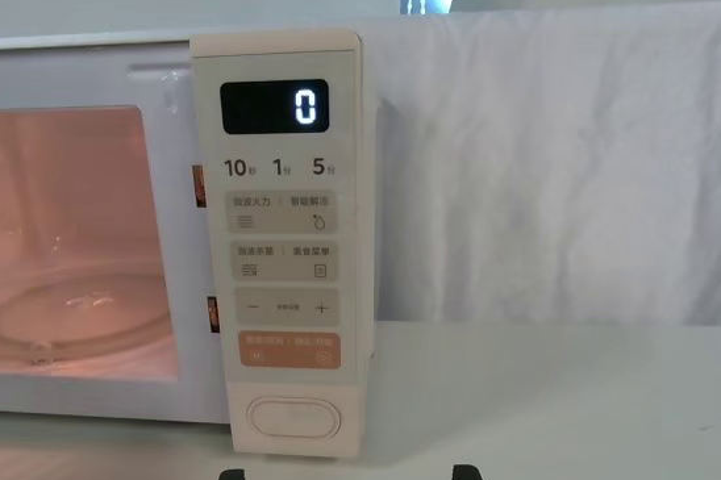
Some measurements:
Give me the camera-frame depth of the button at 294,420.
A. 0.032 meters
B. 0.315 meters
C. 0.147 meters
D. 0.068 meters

B

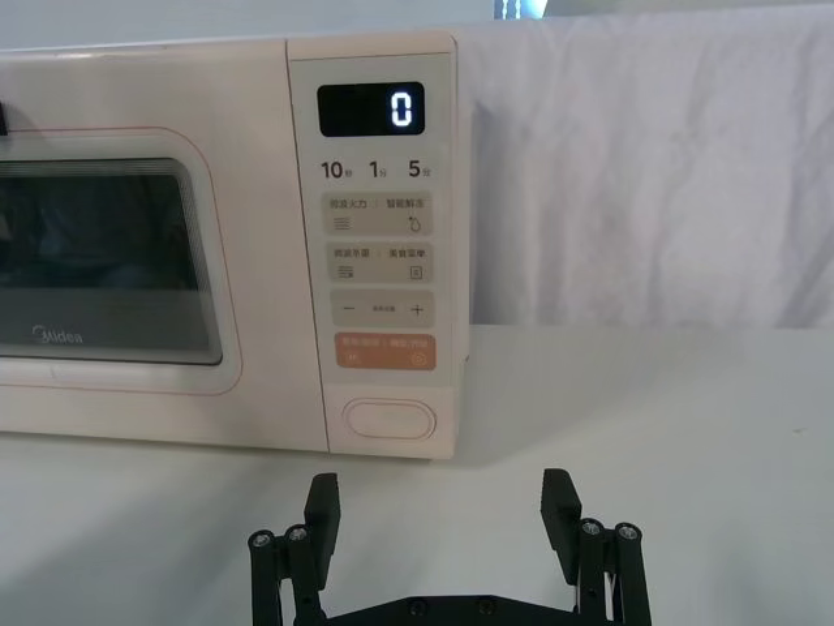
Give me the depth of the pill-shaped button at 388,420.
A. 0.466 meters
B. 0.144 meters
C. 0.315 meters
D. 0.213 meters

C

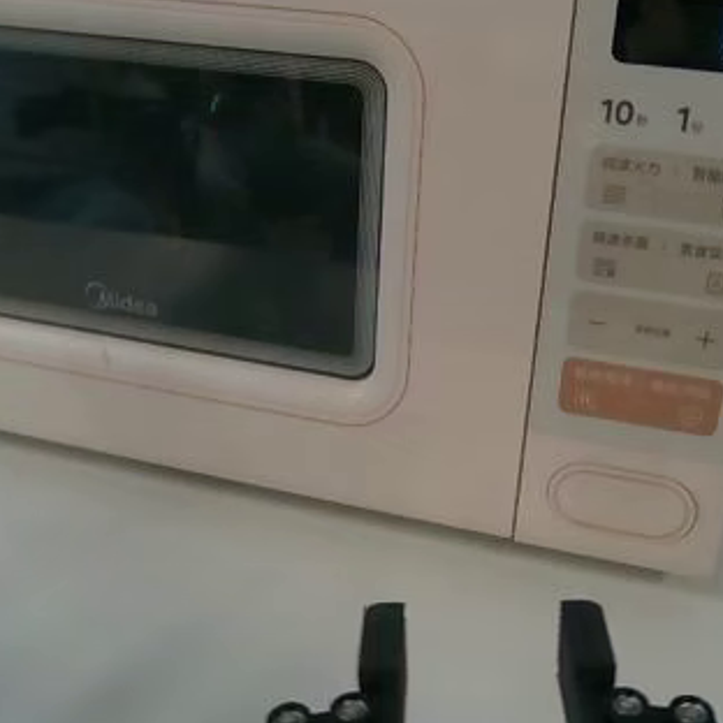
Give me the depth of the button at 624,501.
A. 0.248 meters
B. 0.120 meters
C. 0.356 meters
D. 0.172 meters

C

